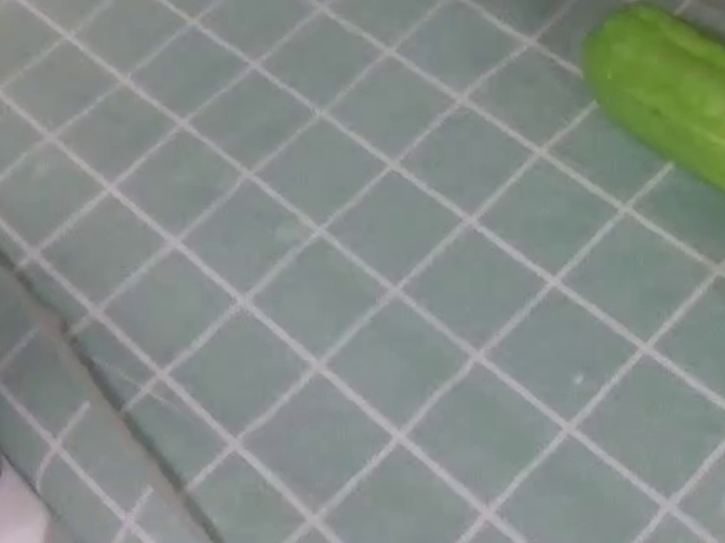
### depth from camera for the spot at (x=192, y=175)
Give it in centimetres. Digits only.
66.3

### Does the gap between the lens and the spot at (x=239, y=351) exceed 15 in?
Yes

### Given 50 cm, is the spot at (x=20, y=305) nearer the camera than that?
No

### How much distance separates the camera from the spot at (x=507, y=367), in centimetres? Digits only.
54.9

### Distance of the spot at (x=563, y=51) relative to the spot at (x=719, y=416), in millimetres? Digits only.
191

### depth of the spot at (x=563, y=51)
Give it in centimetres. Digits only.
62.9

